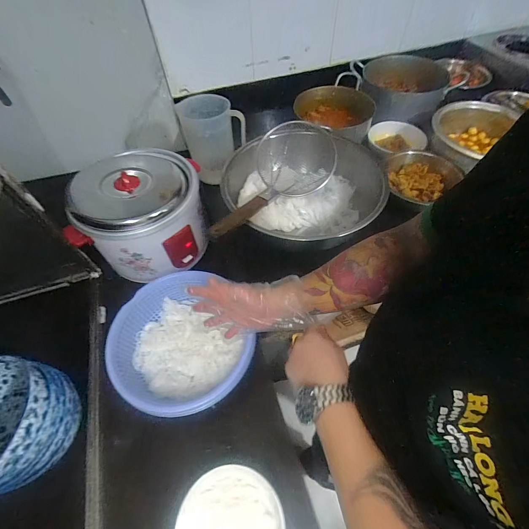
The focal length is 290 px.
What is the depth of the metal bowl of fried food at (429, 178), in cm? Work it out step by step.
Endpoints: (387, 176), (463, 176)
True size ~ 21.5 cm
Size in pixels = 463 - 387 = 76 px
Distance from the camera = focal length * true size / size in pixels = 290 * 21.5 / 76 = 82.0 cm
